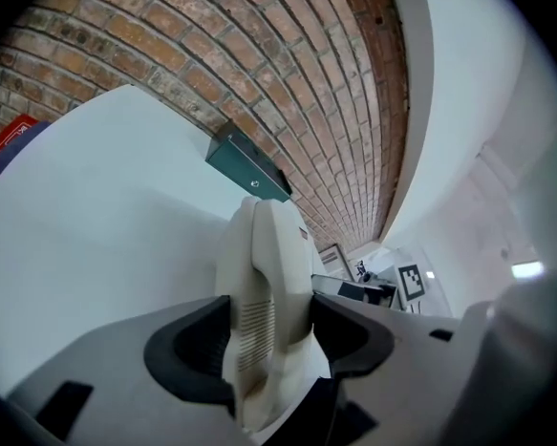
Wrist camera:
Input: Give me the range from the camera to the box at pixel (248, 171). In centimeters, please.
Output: 32.0 cm
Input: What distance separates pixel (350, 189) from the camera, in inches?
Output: 32.9 in
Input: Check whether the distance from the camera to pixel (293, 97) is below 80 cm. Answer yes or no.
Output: yes
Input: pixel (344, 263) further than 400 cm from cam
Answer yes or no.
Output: no
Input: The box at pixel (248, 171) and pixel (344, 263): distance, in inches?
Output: 70.1 in
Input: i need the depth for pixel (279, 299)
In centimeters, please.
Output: 7.4 cm
